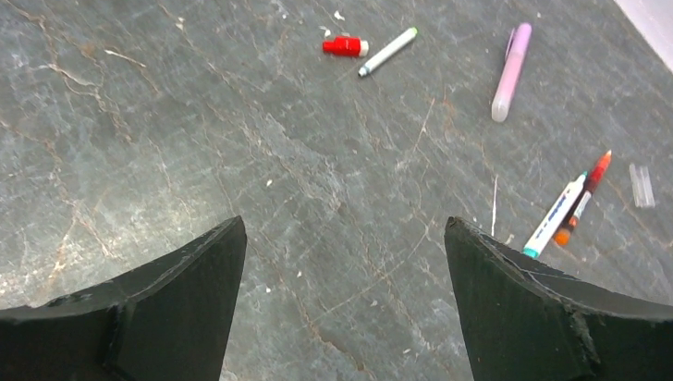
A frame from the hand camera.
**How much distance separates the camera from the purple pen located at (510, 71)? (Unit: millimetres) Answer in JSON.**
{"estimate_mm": 368}

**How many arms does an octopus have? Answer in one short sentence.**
An octopus has eight arms.

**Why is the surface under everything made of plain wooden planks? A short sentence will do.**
It isn't wooden planks; the surface is dark grey with a marble-like pattern of pale veins.

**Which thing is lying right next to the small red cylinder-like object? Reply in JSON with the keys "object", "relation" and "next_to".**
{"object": "white and green pen-like stick", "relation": "next to", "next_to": "small red cylinder-like object"}

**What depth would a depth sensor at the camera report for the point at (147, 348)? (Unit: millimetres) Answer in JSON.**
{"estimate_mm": 79}

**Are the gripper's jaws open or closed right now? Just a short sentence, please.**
The gripper is open, with a wide gap between its two dark jaws.

